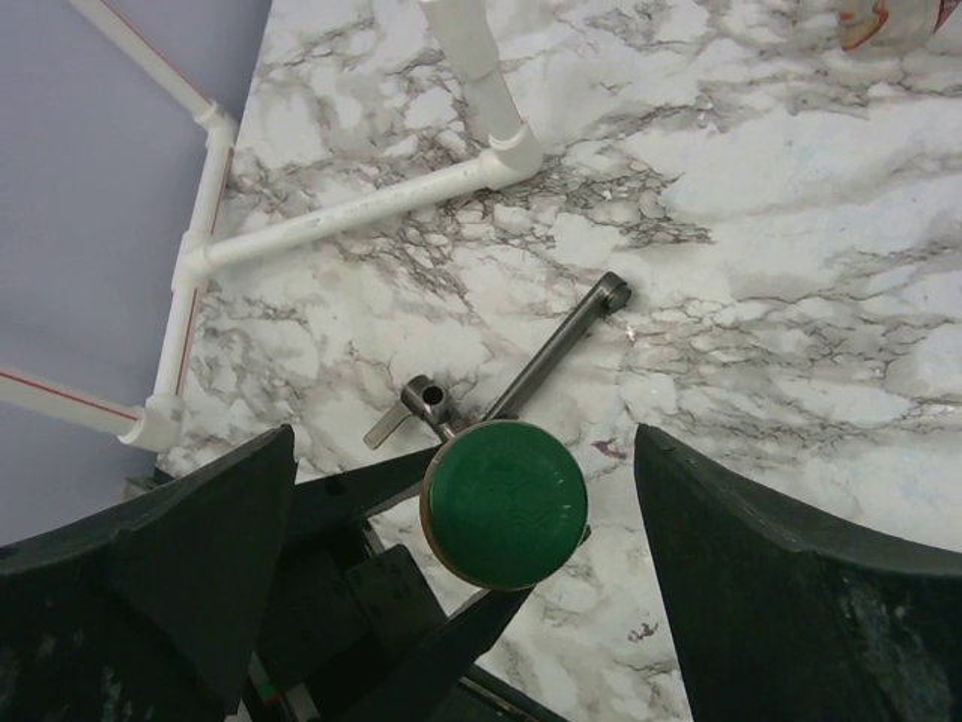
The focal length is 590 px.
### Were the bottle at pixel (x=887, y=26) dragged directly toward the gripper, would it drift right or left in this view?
Left

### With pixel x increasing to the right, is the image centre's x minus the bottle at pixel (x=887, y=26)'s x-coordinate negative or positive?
Negative

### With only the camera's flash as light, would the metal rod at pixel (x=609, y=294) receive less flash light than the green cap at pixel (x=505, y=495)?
Yes

